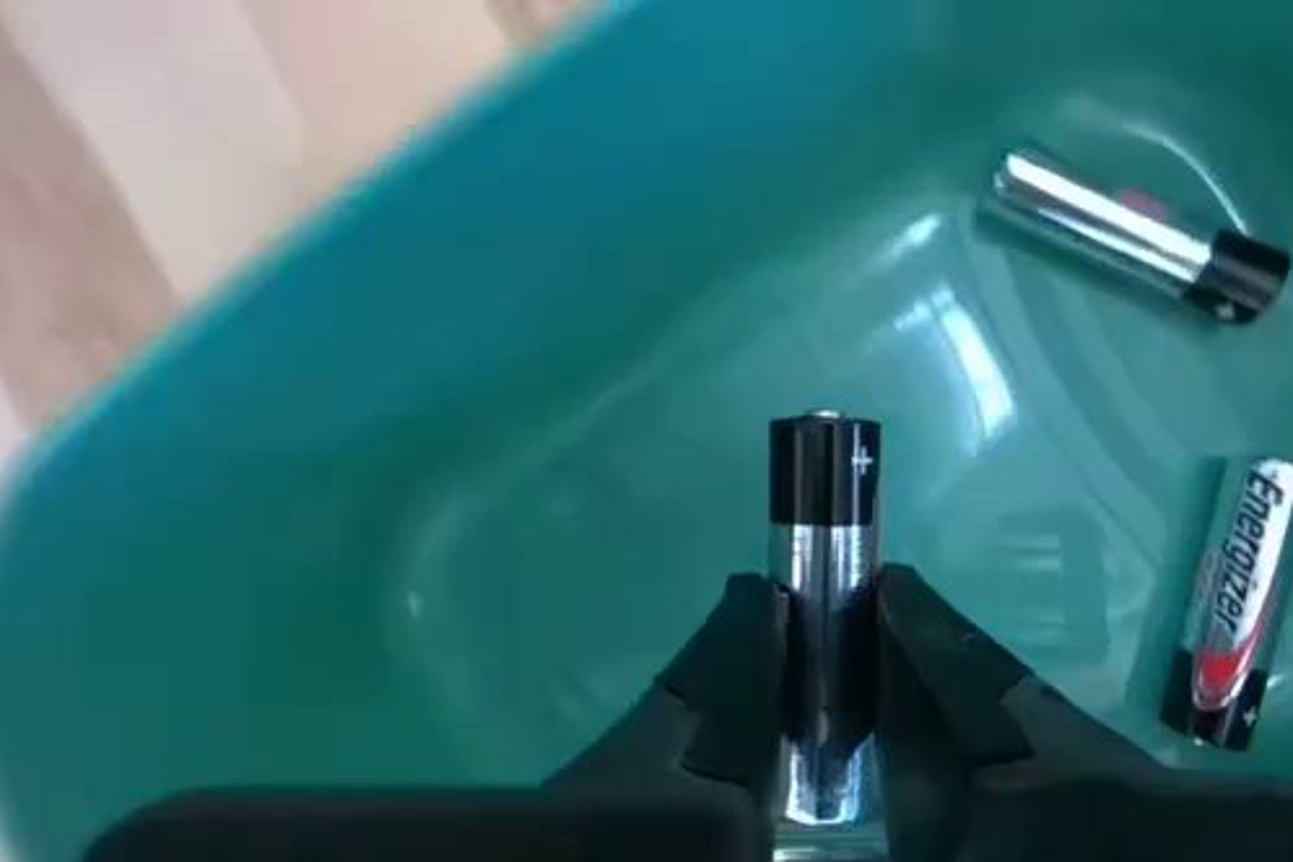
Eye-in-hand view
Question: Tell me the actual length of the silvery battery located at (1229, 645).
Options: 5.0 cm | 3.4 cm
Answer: 5.0 cm

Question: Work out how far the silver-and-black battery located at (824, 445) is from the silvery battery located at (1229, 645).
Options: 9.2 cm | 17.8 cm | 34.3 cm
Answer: 9.2 cm

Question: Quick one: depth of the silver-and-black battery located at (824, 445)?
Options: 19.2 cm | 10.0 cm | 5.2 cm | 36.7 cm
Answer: 10.0 cm

